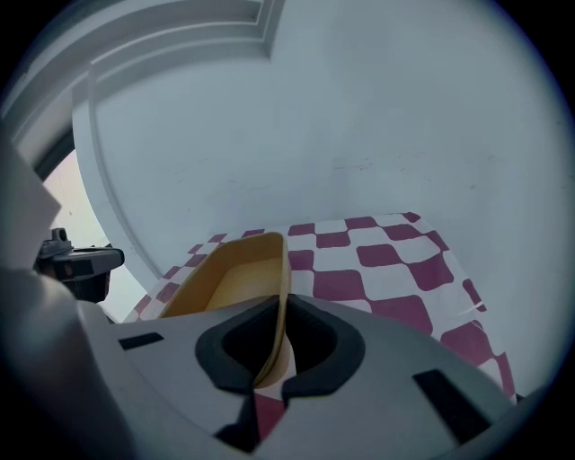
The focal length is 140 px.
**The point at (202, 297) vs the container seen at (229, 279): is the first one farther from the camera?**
No

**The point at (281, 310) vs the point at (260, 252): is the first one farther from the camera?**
No

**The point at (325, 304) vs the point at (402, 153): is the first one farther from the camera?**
No

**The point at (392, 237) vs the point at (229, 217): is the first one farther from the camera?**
No

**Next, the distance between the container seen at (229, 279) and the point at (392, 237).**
341 mm

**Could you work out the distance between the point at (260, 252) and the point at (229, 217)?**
510 mm

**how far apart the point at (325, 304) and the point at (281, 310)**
33 mm

